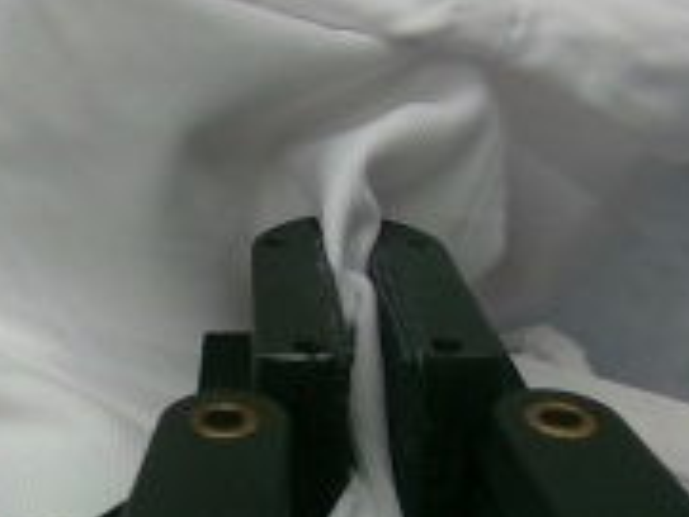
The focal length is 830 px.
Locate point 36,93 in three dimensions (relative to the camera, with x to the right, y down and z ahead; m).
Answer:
(-0.042, -0.022, 0.108)

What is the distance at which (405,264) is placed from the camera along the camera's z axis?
89mm

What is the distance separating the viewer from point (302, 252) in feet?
0.30

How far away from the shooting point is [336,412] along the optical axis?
0.246 feet

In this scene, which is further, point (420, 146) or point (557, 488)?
point (420, 146)

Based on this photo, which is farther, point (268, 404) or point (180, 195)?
point (180, 195)

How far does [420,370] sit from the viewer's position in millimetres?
73

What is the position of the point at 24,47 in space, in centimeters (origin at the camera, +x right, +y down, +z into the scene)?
(-4.3, -2.9, 10.8)

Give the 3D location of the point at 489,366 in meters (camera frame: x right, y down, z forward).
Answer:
(0.012, 0.009, 0.074)

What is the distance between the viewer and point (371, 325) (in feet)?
0.28

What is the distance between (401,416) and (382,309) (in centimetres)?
1.2

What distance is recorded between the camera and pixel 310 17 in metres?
0.11

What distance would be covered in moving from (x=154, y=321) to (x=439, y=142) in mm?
44

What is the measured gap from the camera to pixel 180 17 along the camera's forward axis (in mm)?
99

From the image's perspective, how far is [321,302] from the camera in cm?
8.2

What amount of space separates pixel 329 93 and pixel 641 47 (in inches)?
1.53

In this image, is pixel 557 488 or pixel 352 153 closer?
pixel 557 488

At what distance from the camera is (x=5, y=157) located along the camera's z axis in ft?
0.37

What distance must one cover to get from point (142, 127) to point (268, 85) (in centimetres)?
1.7

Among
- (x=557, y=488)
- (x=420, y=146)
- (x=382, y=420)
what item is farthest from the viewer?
(x=420, y=146)

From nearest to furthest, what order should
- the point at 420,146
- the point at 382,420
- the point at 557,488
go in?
the point at 557,488, the point at 382,420, the point at 420,146
